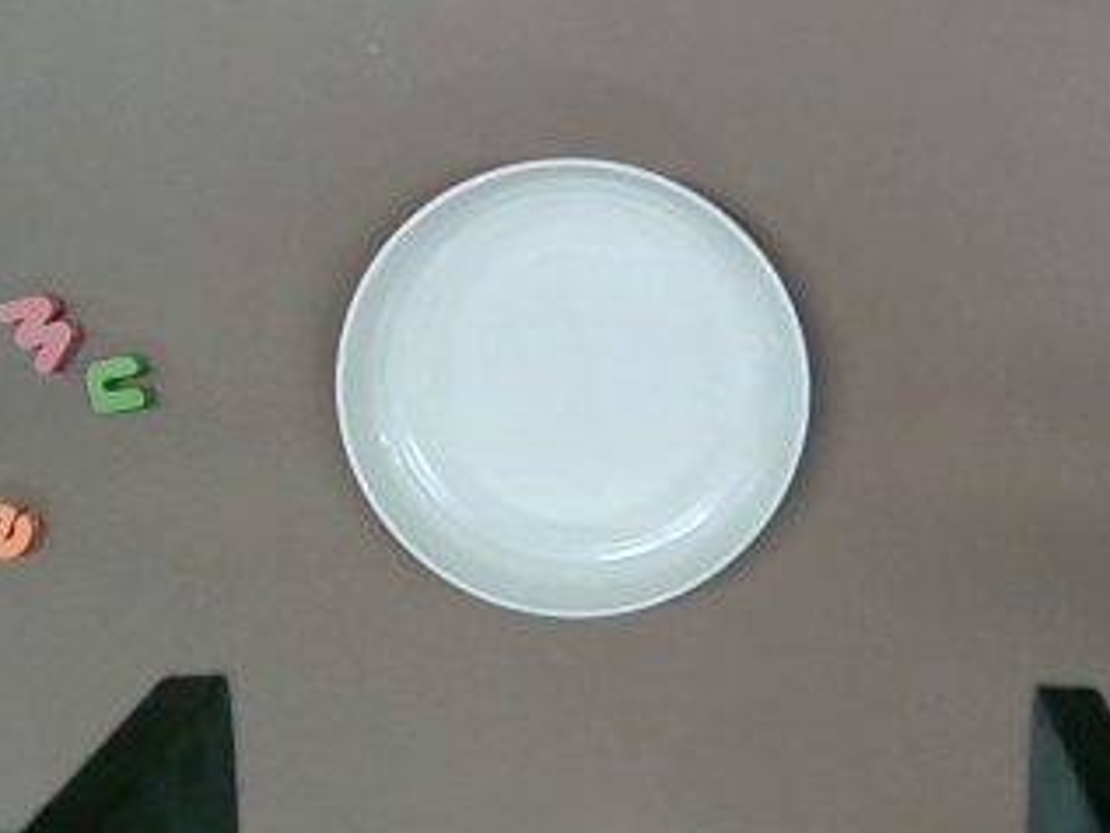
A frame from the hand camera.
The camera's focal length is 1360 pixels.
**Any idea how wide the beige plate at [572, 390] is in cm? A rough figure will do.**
About 20 cm across.

